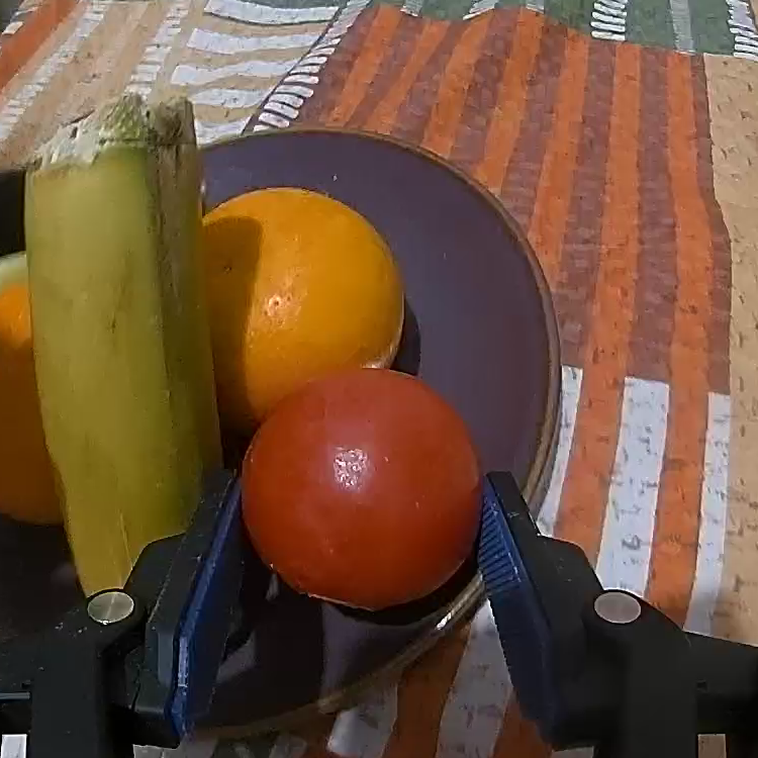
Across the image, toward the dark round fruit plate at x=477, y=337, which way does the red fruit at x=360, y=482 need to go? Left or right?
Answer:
right
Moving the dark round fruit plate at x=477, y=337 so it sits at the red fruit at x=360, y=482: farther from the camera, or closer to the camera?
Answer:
closer
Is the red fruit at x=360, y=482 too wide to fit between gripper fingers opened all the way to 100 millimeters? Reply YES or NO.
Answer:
NO
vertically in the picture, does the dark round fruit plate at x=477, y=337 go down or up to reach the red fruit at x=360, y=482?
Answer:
down
